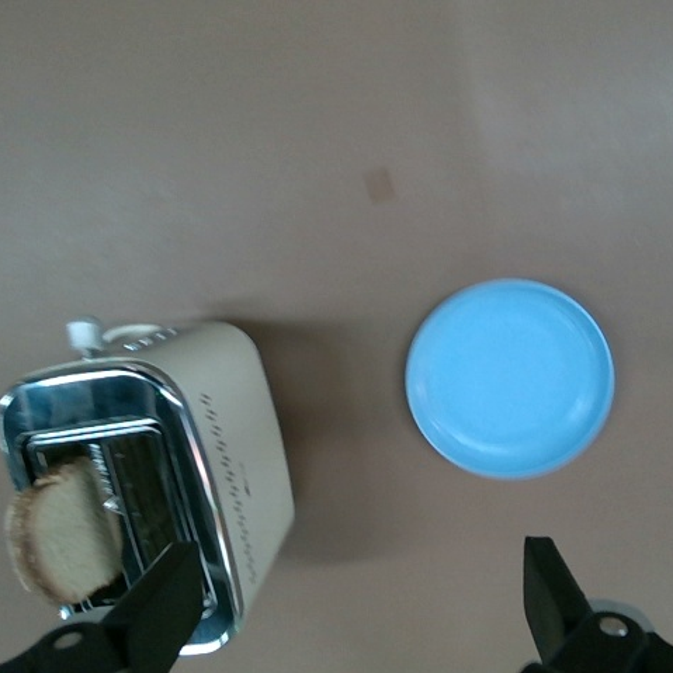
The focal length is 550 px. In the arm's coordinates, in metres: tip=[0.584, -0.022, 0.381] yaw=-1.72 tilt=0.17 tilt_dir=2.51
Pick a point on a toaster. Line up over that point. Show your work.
Toaster: at (177, 465)
Going straight down, the gripper lands at: (421, 312)
Offset right in the picture ≈ -0.172 m
Offset up in the picture ≈ -0.079 m
Picture right, in the arm's axes = (cos(yaw), sin(yaw)) = (cos(-1.72), sin(-1.72)) = (-0.149, -0.989)
Picture up, in the arm's axes = (-sin(yaw), cos(yaw)) = (0.989, -0.149)
Move = offset right × picture right + offset up × picture up = -0.172 × (-0.149, -0.989) + (-0.079) × (0.989, -0.149) = (-0.053, 0.182) m
New position = tip + move = (0.584, -0.022) + (-0.053, 0.182) = (0.531, 0.160) m
Distance to move = √((-0.053)² + 0.182²) = 0.190 m
Already lined up (within 0.02 m)? 0.190 ≥ 0.02, so no
